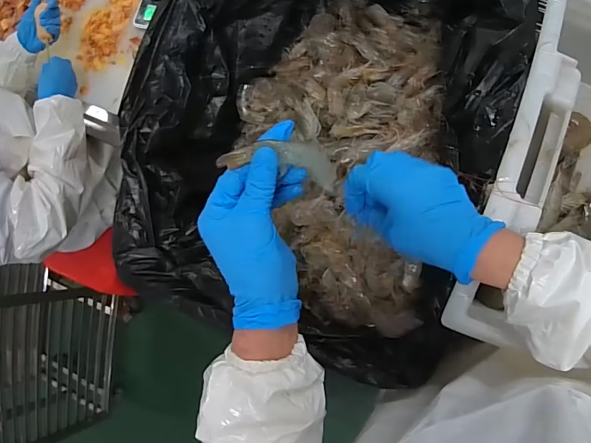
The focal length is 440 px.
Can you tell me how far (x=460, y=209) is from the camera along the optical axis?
0.339 meters

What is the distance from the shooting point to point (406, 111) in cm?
47.3

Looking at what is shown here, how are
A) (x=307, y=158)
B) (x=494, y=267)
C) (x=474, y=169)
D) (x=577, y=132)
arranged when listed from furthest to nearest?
1. (x=577, y=132)
2. (x=474, y=169)
3. (x=307, y=158)
4. (x=494, y=267)

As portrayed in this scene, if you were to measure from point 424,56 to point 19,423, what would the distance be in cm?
141.1

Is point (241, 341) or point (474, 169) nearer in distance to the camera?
point (241, 341)

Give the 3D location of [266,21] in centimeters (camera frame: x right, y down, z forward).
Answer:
(-4.1, -26.0, 53.4)

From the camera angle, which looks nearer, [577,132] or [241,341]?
[241,341]

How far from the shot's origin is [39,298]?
1.116 metres

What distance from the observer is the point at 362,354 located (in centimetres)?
43.0

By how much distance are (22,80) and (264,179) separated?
0.756m

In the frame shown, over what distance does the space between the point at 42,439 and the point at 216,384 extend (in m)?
1.281

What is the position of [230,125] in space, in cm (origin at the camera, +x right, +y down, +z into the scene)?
(-8.9, -12.8, 58.2)

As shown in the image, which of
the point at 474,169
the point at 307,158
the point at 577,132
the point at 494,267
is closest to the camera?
the point at 494,267

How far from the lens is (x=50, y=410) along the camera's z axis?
1.190m

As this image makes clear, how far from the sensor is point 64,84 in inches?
27.37

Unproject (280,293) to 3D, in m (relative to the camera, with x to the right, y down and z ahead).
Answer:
(-0.011, 0.054, 0.326)

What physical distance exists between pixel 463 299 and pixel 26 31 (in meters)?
0.888

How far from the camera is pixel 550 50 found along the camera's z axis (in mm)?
372

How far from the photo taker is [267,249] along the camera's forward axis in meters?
0.322

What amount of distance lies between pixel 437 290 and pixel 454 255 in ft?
0.309

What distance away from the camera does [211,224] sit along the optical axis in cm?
33.7

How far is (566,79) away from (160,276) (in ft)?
1.689
